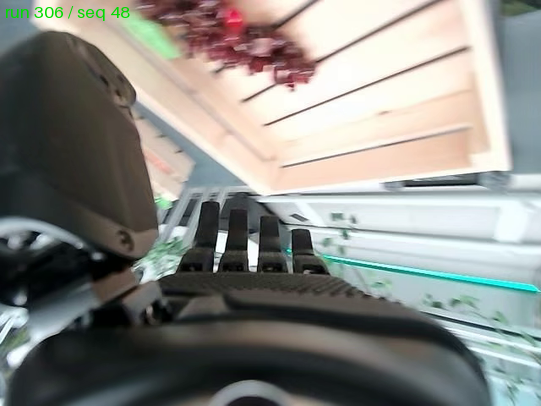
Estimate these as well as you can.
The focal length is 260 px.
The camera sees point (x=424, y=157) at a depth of 29.6 cm.
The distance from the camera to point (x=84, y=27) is 29.7 cm.
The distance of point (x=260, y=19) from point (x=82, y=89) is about 29.7 cm.
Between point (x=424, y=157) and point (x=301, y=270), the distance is 25.4 cm.
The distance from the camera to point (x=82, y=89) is 7.3 cm.
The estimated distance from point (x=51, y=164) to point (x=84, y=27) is 34.7 cm.
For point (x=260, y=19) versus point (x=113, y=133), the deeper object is point (x=260, y=19).
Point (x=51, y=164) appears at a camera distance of 5.6 cm.
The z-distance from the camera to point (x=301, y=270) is 12.4 cm.
